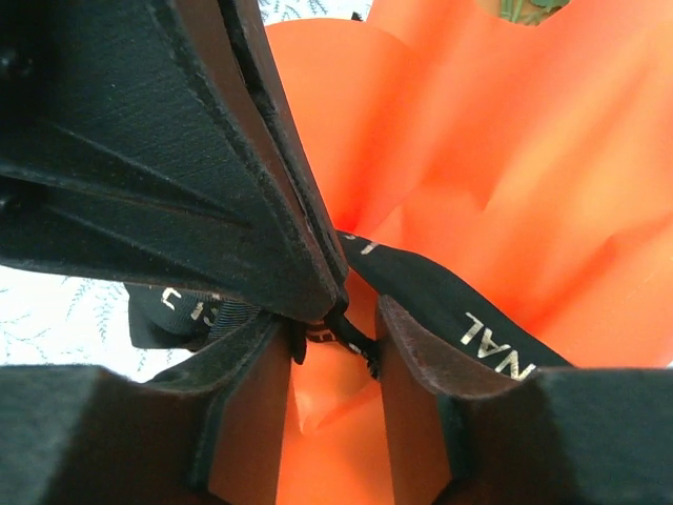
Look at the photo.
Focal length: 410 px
Q1. Please report how much more distance separates the camera from the spot at (550, 214) than from the spot at (388, 334). Use inches.
A1. 1.7 inches

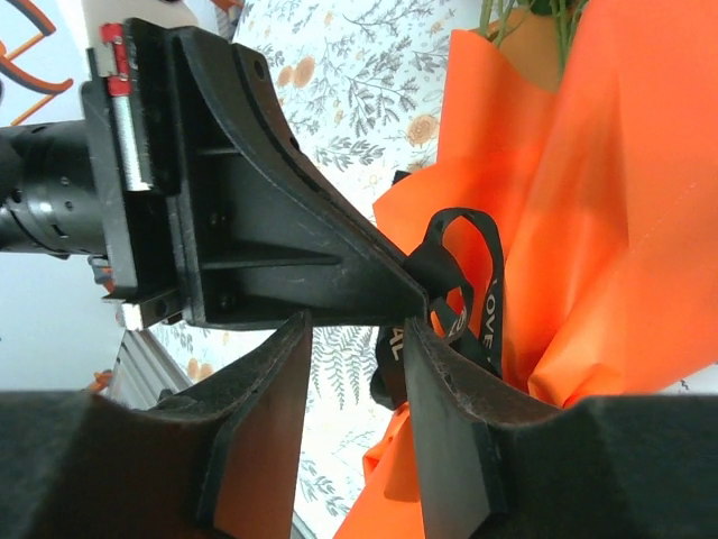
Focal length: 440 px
Q2. Please report how much more distance separates the camera from the spot at (377, 153) than from the spot at (579, 357). Use inches.
A2. 8.7 inches

